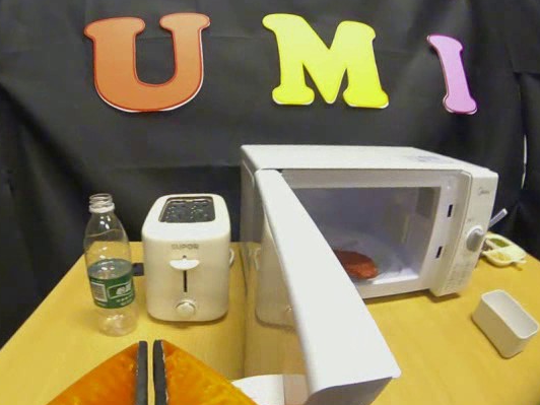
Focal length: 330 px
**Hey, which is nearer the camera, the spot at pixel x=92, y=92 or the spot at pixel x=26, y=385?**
the spot at pixel x=26, y=385

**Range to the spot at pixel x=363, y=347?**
about 109 millimeters

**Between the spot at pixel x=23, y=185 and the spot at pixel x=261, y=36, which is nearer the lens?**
the spot at pixel x=23, y=185

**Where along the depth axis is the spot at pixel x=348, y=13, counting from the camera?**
about 771 millimeters

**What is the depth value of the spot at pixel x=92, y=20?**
about 577 millimeters

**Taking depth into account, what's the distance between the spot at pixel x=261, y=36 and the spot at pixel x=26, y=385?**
about 904 millimeters

